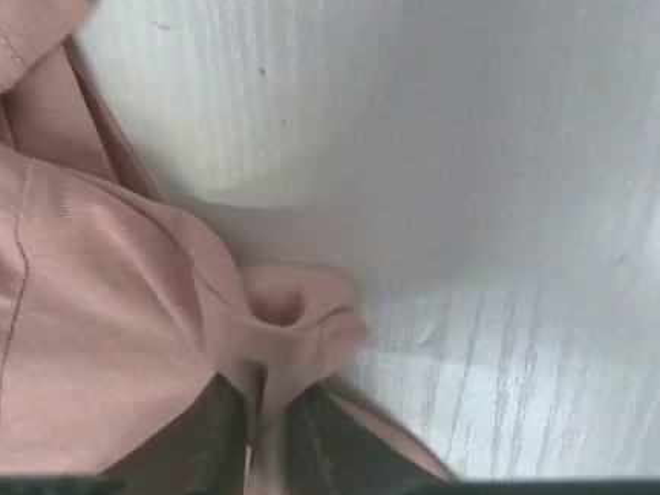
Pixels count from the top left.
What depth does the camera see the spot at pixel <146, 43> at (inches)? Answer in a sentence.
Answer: Measured from the camera, the spot at pixel <146, 43> is 5.1 in away.
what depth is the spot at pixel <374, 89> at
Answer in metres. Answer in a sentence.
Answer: The estimated depth of the spot at pixel <374, 89> from the camera is 0.118 m.
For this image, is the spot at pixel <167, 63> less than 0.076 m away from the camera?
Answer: Nope
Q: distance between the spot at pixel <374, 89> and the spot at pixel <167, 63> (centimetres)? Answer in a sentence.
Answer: The segment joining the spot at pixel <374, 89> and the spot at pixel <167, 63> has a length of 4.7 cm.
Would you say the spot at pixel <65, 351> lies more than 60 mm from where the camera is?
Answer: Yep
